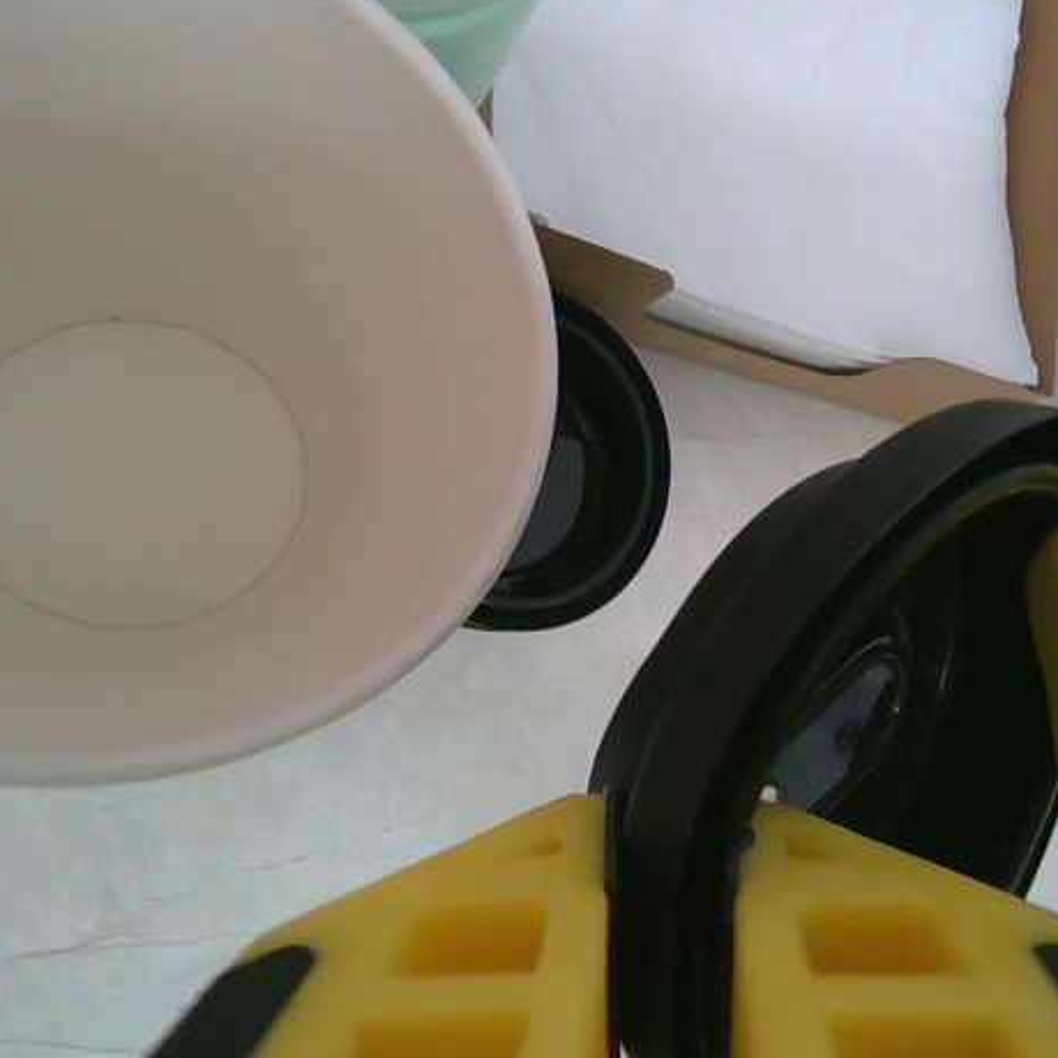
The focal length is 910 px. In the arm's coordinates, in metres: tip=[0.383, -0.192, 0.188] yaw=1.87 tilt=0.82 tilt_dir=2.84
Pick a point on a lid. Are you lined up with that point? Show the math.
Lid: pixel (598, 515)
Spot straight below the gripper: (338, 752)
Offset right in the image ≈ 0.062 m
Offset up in the image ≈ 0.064 m
Image right, in the arm's axes = (cos(yaw), sin(yaw)) = (cos(1.87), sin(1.87)) = (-0.295, 0.956)
Image up, in the arm's axes = (-sin(yaw), cos(yaw)) = (-0.956, -0.295)
Move = offset right · image right + offset up · image up = 0.062 · (-0.295, 0.956) + 0.064 · (-0.956, -0.295) = (-0.079, 0.040) m
Target = tip + move = (0.383, -0.192) + (-0.079, 0.040) = (0.304, -0.152) m
Length of the move = √((-0.079)² + 0.040²) = 0.089 m
Lined up (within 0.02 m)? 0.089 ≥ 0.02, so no
